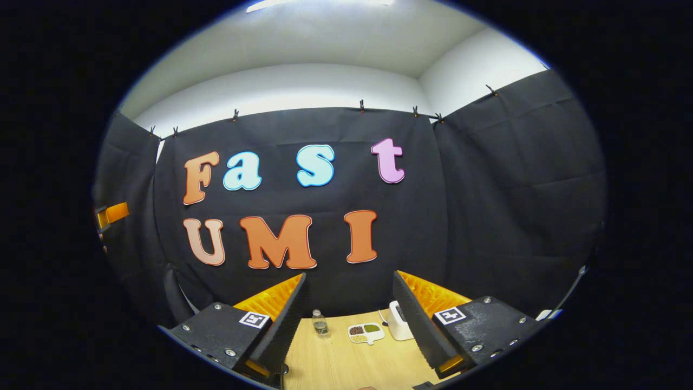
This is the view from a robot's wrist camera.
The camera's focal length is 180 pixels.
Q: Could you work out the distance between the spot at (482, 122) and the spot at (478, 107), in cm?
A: 10.8
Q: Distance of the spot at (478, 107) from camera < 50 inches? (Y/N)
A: Y
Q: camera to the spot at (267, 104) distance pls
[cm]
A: 90.9
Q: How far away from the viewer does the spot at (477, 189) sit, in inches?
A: 27.3
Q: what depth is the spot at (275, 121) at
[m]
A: 0.797
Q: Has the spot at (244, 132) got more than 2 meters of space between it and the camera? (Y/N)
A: N
